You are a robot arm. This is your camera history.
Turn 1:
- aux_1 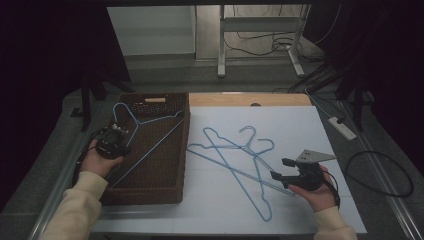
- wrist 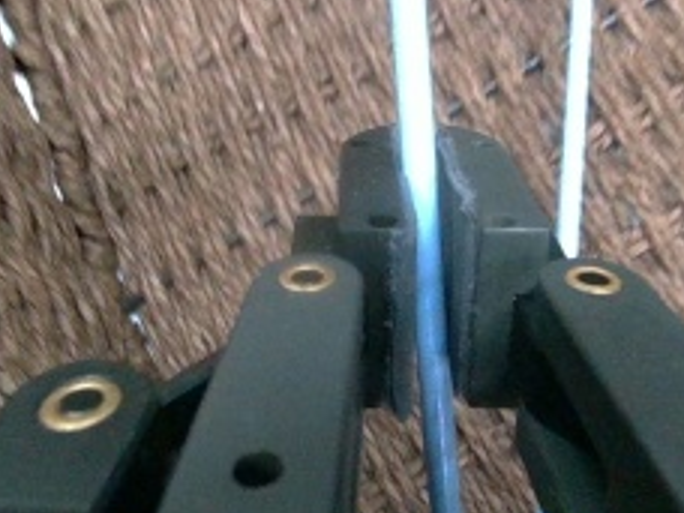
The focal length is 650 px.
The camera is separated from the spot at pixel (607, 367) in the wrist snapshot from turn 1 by 2.5 inches.
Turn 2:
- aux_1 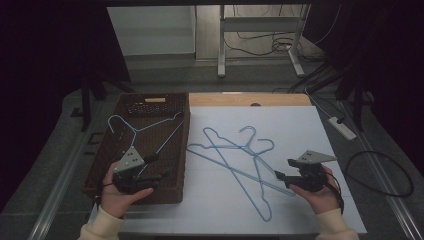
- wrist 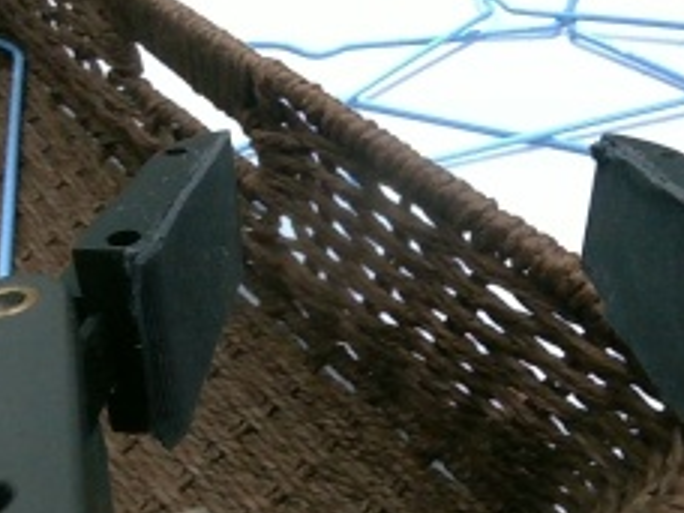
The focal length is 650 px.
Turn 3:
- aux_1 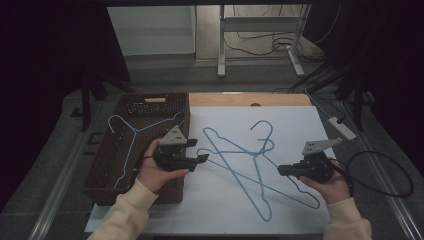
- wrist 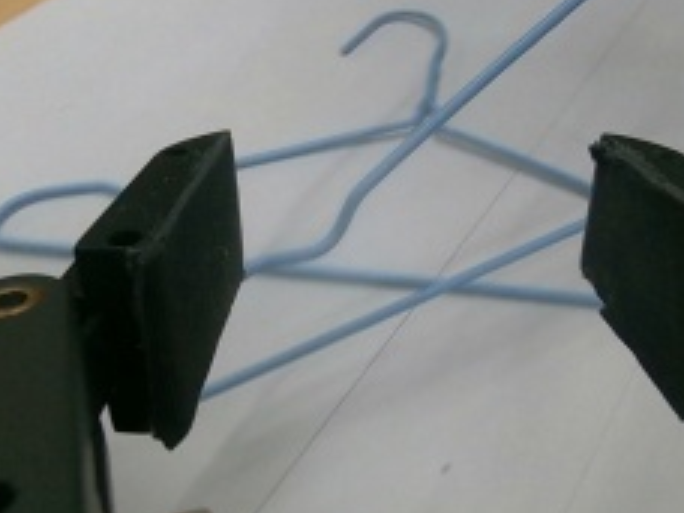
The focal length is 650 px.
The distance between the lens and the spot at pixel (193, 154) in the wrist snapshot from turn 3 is 4.0 inches.
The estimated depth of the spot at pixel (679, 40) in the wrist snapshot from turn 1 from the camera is 6.4 inches.
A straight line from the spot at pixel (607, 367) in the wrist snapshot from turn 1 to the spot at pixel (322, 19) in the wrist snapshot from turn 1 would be 5.5 inches long.
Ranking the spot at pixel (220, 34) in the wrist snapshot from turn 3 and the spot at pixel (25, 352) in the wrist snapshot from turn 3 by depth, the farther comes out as the spot at pixel (220, 34) in the wrist snapshot from turn 3.
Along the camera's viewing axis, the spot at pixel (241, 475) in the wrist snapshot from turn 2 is 8.7 inches out.
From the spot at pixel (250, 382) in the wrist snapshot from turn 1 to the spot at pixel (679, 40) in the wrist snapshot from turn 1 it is 6.1 inches.
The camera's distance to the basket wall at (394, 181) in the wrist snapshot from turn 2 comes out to 6.5 inches.
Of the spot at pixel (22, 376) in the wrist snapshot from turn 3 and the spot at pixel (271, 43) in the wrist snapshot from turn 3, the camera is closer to the spot at pixel (22, 376) in the wrist snapshot from turn 3.
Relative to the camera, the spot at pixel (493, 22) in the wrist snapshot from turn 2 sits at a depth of 15.3 inches.
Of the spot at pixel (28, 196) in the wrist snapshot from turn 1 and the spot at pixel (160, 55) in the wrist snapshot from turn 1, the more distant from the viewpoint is the spot at pixel (160, 55) in the wrist snapshot from turn 1.
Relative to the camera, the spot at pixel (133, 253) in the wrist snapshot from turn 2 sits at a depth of 3.0 inches.
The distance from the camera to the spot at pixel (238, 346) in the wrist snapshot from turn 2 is 9.8 inches.
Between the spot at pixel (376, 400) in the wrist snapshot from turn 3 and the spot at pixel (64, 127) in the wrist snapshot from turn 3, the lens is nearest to the spot at pixel (376, 400) in the wrist snapshot from turn 3.
